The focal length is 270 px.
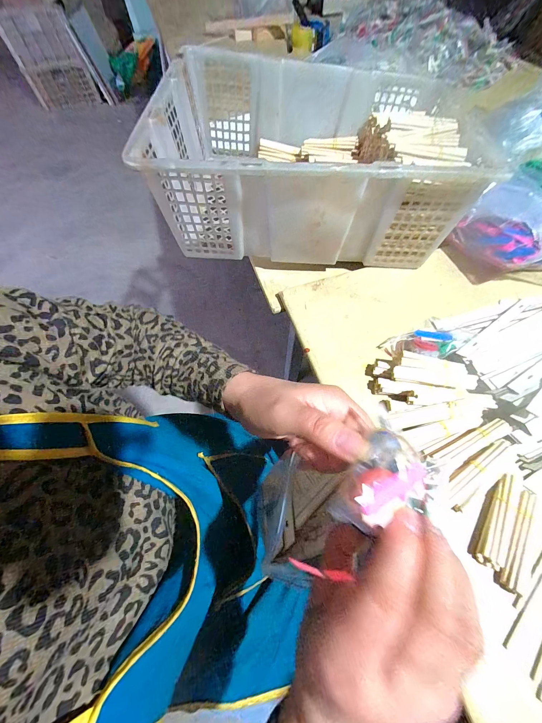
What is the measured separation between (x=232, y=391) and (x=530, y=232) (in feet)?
1.660

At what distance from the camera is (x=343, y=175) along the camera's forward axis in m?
0.326

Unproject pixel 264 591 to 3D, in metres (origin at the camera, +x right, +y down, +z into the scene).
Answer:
(-0.010, 0.336, 0.392)

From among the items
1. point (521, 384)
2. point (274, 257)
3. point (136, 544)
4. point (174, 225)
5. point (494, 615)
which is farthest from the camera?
point (274, 257)

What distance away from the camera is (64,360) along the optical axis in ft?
0.748

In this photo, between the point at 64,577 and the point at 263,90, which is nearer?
the point at 64,577

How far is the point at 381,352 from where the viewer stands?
40.7 centimetres

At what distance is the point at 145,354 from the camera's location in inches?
11.95

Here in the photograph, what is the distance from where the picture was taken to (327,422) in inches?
6.73

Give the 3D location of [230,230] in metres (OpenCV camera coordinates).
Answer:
(-0.064, -0.205, 0.422)

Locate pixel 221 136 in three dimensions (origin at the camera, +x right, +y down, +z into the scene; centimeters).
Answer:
(-10.4, -47.4, 56.6)

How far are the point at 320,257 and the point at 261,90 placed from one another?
0.350m

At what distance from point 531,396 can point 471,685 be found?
0.300 meters

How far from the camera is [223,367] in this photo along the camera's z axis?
0.824 ft

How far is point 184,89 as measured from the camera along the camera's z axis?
45.2 centimetres

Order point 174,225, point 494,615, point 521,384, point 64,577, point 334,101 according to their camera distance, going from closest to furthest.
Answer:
point 64,577 < point 494,615 < point 521,384 < point 174,225 < point 334,101

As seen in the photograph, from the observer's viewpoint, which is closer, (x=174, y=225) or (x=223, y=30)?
(x=174, y=225)

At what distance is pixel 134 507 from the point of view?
238 millimetres

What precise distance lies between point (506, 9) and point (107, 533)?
1735 mm

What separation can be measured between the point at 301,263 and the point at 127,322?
306mm

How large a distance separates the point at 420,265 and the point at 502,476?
34.0cm

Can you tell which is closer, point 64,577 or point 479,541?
point 64,577

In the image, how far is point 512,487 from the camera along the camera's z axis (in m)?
0.309
